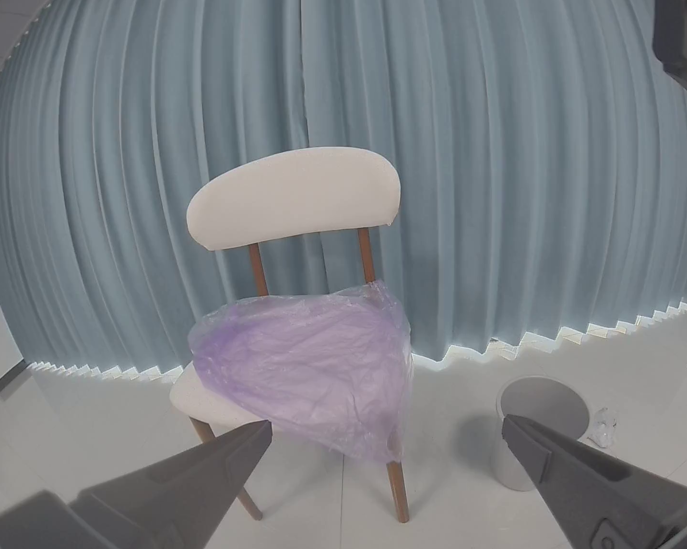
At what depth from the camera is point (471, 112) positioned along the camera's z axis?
0.675m

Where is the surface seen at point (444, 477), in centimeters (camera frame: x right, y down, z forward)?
(24.9, 53.0, 48.6)

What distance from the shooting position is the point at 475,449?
1.761ft

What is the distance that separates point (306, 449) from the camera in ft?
2.142

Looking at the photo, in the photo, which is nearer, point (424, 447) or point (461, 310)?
point (424, 447)

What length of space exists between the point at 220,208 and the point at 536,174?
3.093 ft

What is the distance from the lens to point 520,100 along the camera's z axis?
2.049 feet

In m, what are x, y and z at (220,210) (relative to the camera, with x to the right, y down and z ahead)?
(-0.269, -0.142, 0.520)

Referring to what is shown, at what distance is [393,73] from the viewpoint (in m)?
0.644

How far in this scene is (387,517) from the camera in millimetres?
421

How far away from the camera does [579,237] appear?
27.20 inches

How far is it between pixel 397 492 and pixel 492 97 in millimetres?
1099

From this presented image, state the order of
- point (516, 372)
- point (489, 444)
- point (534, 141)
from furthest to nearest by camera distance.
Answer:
point (516, 372) > point (534, 141) > point (489, 444)

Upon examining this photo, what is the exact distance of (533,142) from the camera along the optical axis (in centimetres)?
64.0

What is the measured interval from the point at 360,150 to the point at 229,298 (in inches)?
26.42

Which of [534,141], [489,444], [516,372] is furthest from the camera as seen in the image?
[516,372]

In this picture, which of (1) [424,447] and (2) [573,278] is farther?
(2) [573,278]

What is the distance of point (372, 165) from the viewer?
1.561 feet

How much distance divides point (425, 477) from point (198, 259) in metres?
0.985

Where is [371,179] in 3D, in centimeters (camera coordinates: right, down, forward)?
(5.1, -19.0, 48.1)

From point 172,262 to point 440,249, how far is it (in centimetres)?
99.6

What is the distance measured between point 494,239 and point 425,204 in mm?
262
